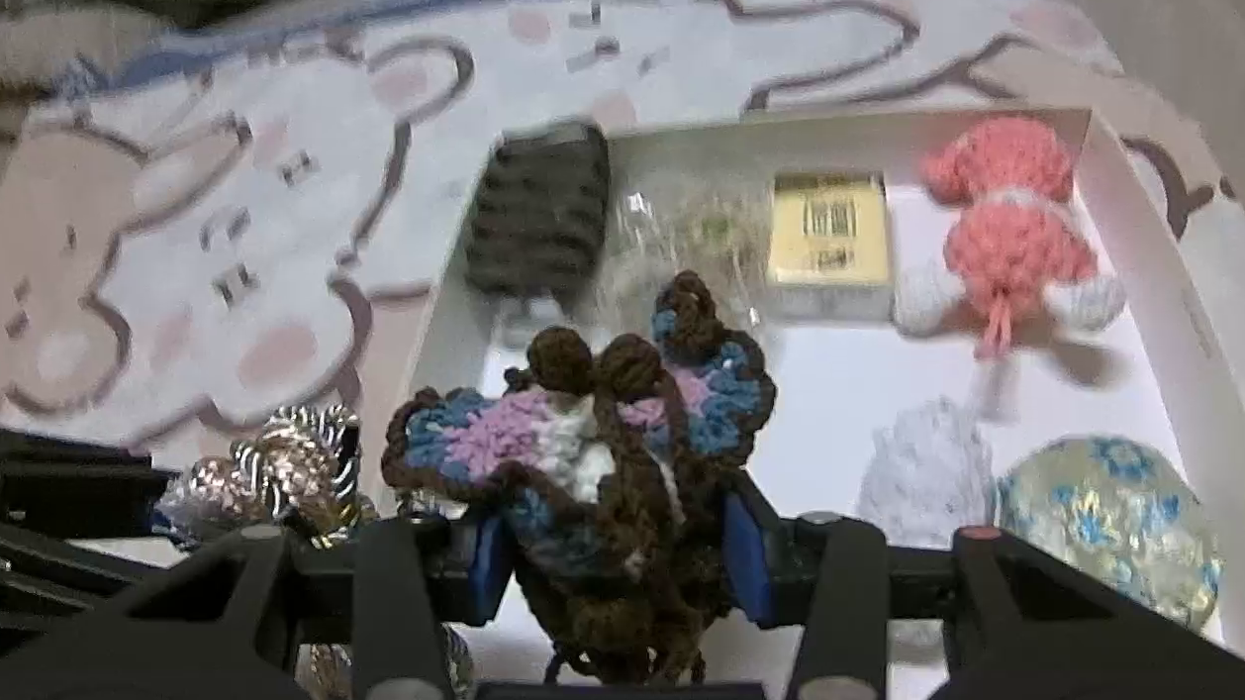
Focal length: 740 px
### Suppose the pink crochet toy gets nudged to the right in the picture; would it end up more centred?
no

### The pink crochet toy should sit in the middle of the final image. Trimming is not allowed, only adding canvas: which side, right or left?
right

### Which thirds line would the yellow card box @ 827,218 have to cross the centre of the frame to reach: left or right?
left

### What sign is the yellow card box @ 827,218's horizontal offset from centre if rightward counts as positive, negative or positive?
positive

